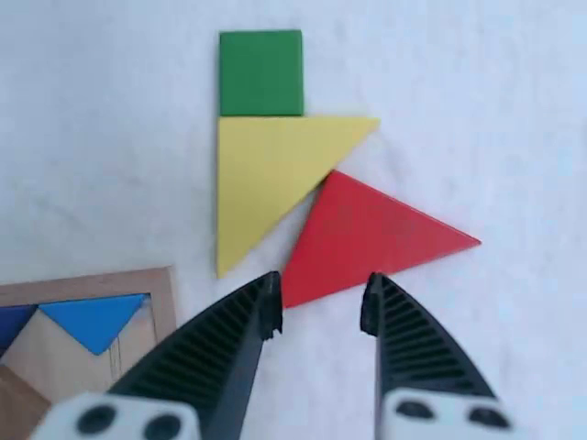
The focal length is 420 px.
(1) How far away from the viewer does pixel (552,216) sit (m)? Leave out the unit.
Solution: 0.181
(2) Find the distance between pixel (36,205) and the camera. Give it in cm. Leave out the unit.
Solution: 19.7
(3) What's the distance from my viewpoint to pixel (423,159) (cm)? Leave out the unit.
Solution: 18.3
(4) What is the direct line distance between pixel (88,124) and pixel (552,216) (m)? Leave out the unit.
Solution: 0.213
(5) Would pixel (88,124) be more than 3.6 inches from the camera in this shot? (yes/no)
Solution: Yes
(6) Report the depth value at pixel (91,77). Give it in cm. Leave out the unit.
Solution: 19.8
